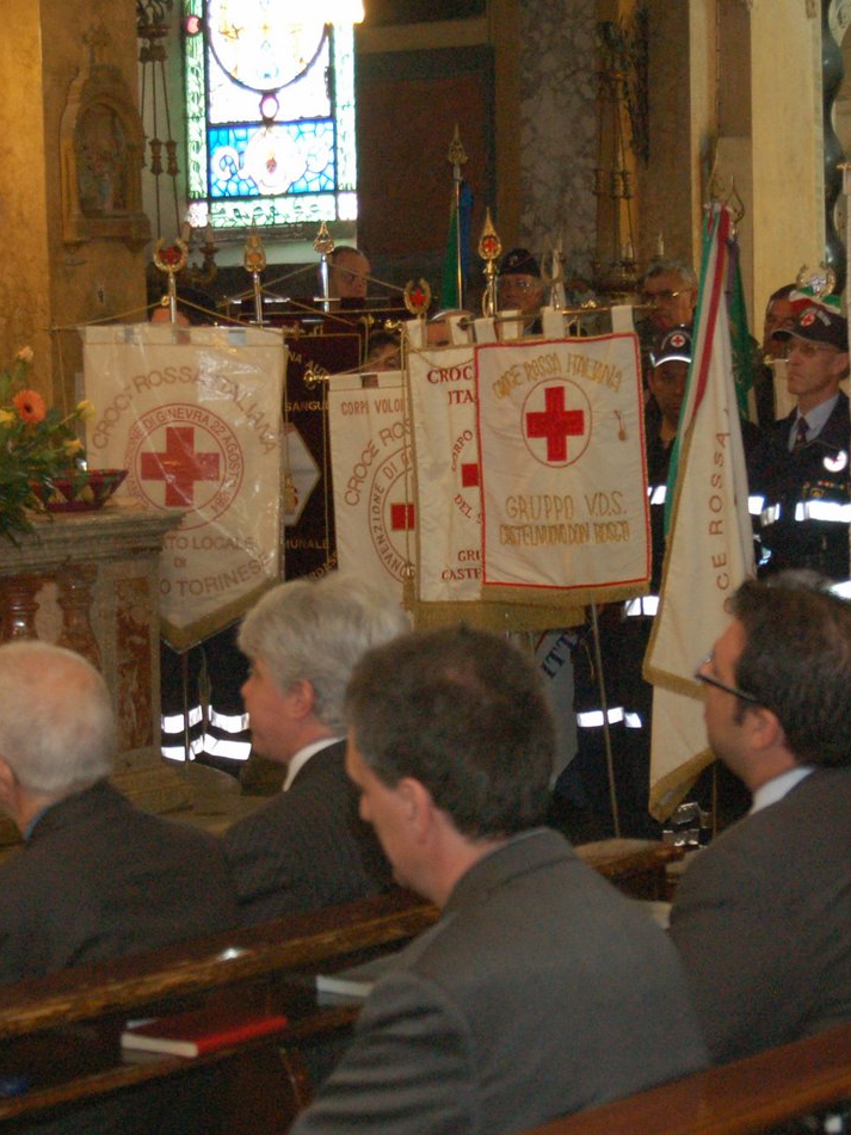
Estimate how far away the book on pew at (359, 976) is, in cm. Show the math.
Endpoints: (315, 985), (402, 959)
Physical size ≈ 14.7 cm
Apparent size = sqrt((402 - 315)^2 + (985 - 959)^2) = 91 px
Focal length ≈ 1970 px
Depth = focal length * physical size / apparent size = 1970 * 14.7 / 91 = 318.2 cm
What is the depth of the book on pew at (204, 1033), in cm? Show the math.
Endpoints: (123, 1049), (283, 1015)
Physical size ≈ 24.6 cm
Apparent size = sqrt((283 - 123)^2 + (1049 - 1015)^2) = 164 px
Depth = focal length * physical size / apparent size = 1970 * 24.6 / 164 = 295.5 cm
